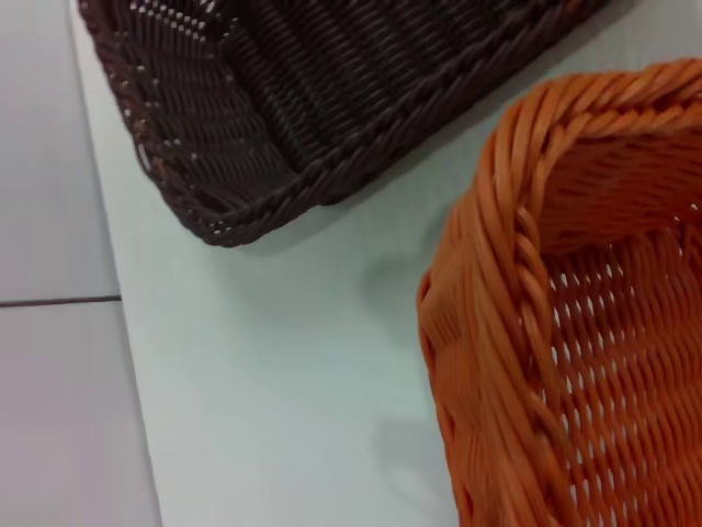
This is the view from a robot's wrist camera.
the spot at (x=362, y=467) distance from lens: 39 centimetres
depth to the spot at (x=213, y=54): 43 centimetres
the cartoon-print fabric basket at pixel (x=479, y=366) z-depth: not found
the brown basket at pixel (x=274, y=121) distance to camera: 41 centimetres
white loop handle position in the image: no white loop handle visible
